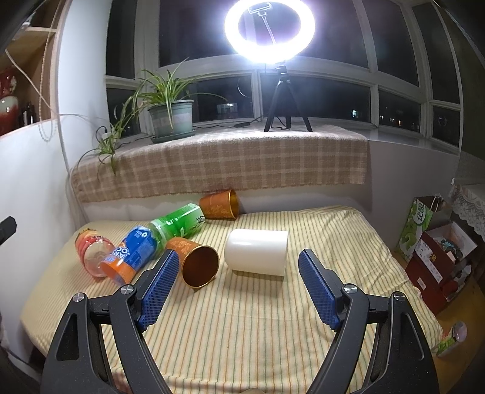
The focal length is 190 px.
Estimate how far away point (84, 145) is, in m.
0.518
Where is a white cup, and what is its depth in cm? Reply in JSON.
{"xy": [257, 252], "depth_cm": 26.8}
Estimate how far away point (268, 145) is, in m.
0.417
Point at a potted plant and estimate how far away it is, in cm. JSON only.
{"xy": [170, 117], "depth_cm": 41.4}
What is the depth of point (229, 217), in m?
0.448
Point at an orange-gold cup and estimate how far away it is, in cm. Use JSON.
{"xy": [196, 261], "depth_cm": 30.0}
